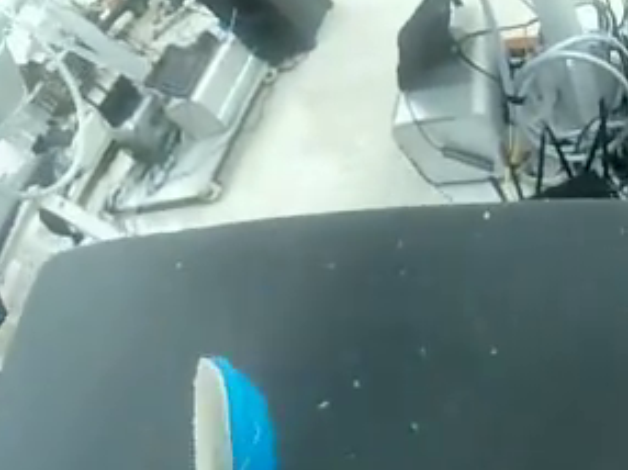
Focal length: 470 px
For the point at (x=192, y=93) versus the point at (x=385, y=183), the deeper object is the point at (x=192, y=93).
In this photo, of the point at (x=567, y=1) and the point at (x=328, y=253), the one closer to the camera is the point at (x=328, y=253).
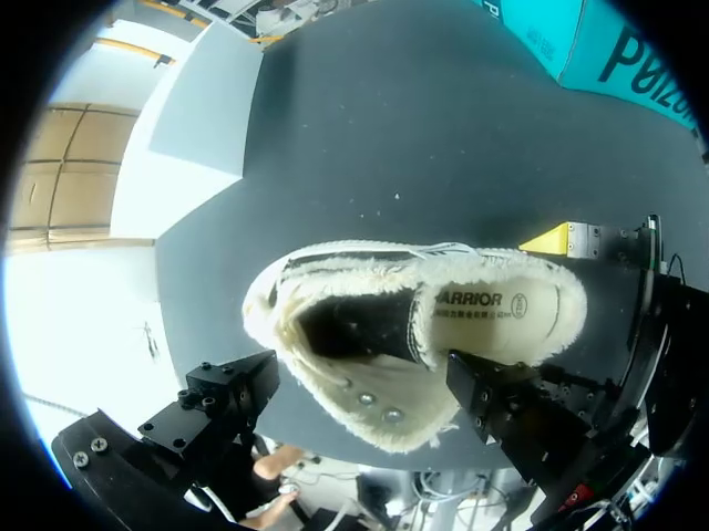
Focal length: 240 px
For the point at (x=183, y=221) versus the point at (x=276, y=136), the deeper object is the point at (x=183, y=221).
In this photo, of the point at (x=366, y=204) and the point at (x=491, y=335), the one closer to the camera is the point at (x=491, y=335).
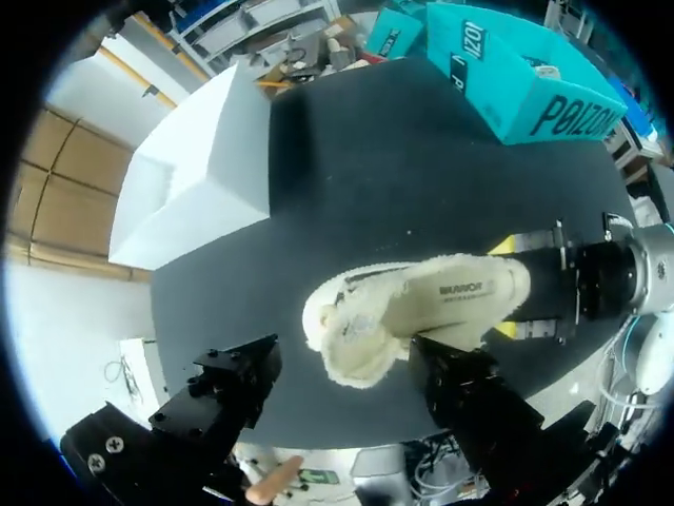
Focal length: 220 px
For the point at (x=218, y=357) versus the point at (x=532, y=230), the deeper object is the point at (x=532, y=230).
